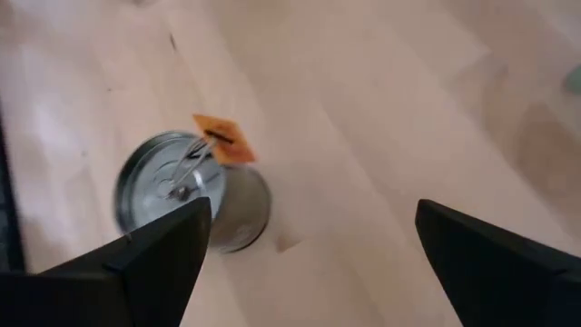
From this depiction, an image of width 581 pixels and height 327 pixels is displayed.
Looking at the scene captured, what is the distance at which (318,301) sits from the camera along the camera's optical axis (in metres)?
0.226

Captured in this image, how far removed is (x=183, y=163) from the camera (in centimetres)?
18.6

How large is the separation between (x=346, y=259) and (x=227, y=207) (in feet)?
0.357

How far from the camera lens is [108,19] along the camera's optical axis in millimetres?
357

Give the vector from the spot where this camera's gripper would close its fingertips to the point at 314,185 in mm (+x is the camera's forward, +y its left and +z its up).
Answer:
(140, -11, -2)

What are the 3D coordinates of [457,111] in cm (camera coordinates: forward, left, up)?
(23.9, -13.7, 4.1)

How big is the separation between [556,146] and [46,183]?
0.470m

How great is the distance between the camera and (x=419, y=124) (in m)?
0.243

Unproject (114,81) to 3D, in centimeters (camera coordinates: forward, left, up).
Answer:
(32.8, 19.5, 9.0)

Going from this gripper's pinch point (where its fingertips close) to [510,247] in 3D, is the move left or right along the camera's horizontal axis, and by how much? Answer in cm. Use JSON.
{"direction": "right", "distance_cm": 4.2}

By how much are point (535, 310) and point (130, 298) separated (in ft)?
0.279

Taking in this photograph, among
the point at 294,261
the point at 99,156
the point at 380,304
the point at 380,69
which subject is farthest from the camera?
the point at 99,156

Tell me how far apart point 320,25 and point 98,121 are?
0.256 m

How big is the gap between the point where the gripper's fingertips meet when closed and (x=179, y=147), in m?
0.117

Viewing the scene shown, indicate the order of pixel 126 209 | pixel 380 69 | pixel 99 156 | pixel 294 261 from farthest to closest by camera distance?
pixel 99 156 > pixel 380 69 > pixel 294 261 > pixel 126 209

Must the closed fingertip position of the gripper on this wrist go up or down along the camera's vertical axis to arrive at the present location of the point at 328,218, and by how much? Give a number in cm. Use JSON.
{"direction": "down", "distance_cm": 2.8}

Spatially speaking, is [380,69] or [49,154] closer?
[380,69]

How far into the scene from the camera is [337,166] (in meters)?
0.250

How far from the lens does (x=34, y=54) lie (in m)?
0.371

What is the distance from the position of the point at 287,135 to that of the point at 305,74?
0.063m

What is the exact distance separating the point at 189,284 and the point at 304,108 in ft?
0.671

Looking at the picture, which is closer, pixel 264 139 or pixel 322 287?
pixel 322 287

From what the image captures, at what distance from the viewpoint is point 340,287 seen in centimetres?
22.5

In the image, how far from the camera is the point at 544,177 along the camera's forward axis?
0.213 metres

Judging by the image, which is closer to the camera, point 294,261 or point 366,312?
point 366,312

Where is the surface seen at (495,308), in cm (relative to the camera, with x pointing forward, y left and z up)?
(7.2, -5.1, -3.6)

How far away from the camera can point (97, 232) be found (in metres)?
0.284
